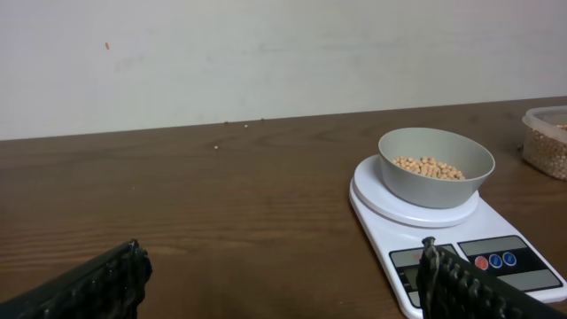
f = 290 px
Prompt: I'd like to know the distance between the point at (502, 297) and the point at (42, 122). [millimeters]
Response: Approx. 732 mm

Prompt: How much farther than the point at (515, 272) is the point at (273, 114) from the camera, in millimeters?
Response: Approx. 359 mm

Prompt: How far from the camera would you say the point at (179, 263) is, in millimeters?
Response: Approx. 301 mm

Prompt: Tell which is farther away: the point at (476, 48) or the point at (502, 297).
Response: The point at (476, 48)

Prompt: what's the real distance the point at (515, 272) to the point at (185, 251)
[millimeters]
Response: Approx. 325 mm

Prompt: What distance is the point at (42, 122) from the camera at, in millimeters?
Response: Approx. 560 mm

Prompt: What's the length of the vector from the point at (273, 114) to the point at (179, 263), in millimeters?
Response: Approx. 389 mm

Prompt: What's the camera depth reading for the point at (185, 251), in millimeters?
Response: Approx. 315 mm

